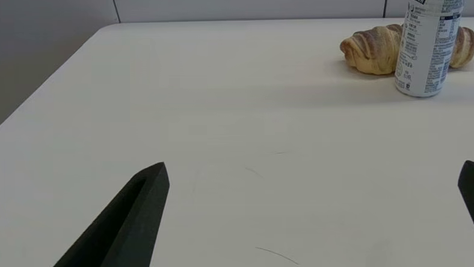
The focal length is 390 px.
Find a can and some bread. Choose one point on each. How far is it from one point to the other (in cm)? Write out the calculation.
Can: pixel (432, 53), depth ≈ 36.2 cm
Bread: pixel (370, 47), depth ≈ 41.1 cm
Offset in the image plane ≈ 5.3 cm
Depth offset = 41.1 - 36.2 = 4.9 cm
Distance = sqrt(offset in the image plane^2 + depth offset^2) = sqrt(5.3^2 + 4.9^2) = 7.2 cm
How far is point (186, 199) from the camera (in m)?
0.29
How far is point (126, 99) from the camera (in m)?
0.41
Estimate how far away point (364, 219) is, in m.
0.27
